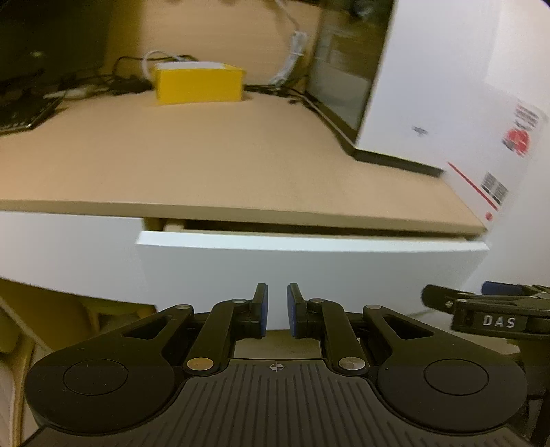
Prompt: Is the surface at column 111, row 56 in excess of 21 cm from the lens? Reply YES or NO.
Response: YES

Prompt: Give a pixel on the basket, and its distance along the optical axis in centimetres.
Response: I'd need a view that shows the basket, and this one doesn't.

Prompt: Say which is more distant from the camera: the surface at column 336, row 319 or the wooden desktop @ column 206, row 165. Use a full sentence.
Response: From the camera's viewpoint, the farther of the surface at column 336, row 319 and the wooden desktop @ column 206, row 165 is the wooden desktop @ column 206, row 165.

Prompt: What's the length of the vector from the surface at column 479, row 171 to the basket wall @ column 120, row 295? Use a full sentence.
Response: I don't see the basket wall anywhere in the frame.

